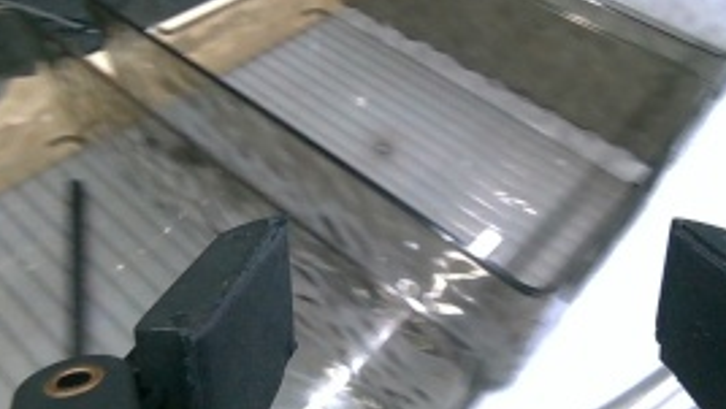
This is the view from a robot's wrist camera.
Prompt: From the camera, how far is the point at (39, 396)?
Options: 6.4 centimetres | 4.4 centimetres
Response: 6.4 centimetres

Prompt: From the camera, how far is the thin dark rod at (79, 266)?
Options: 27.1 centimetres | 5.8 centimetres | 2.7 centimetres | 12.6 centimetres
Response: 27.1 centimetres

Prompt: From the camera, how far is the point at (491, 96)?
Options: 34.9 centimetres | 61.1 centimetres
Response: 34.9 centimetres

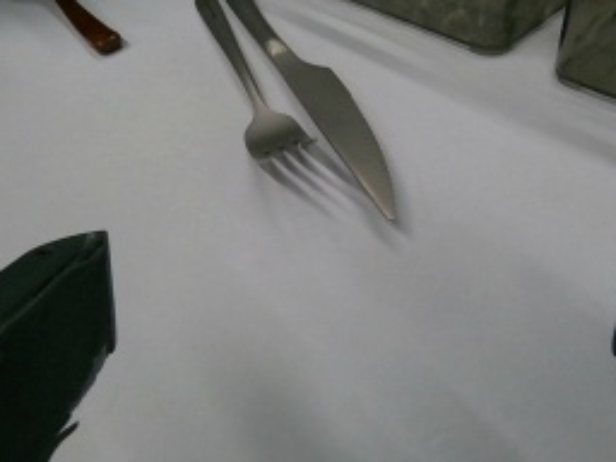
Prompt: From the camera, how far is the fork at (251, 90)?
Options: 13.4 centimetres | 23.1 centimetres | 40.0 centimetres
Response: 23.1 centimetres

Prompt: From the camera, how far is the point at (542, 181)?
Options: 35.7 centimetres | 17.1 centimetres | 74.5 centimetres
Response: 17.1 centimetres

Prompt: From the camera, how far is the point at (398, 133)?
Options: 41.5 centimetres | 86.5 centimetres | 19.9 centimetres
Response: 19.9 centimetres

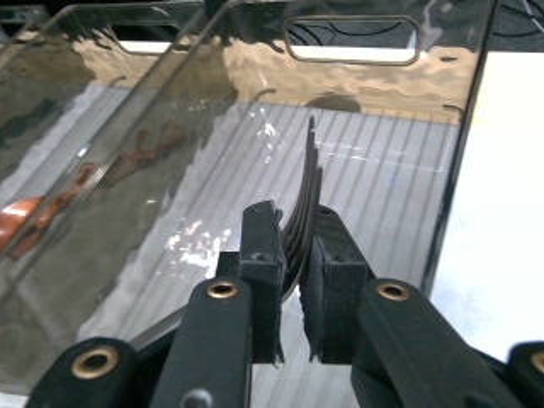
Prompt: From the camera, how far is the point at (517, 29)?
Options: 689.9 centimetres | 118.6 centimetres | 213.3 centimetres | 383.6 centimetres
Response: 118.6 centimetres

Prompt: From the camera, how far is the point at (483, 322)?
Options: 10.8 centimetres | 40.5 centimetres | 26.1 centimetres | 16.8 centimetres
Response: 16.8 centimetres

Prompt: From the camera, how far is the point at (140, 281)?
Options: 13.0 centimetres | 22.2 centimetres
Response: 22.2 centimetres

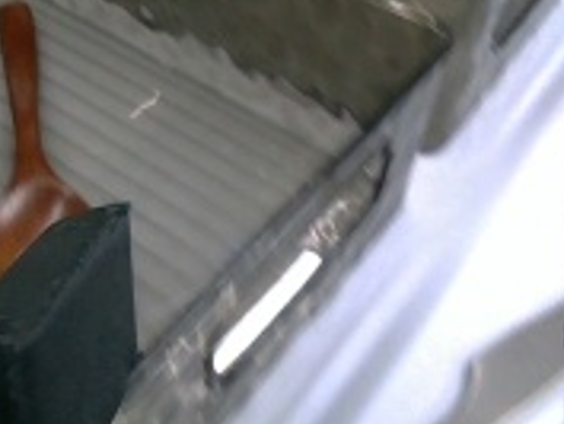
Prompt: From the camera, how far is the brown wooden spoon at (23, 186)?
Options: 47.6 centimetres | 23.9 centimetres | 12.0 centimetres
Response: 23.9 centimetres

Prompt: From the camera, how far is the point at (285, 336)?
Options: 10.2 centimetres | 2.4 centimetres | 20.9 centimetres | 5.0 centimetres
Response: 20.9 centimetres

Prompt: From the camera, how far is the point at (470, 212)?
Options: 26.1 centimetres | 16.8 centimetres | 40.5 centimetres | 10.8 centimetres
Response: 26.1 centimetres

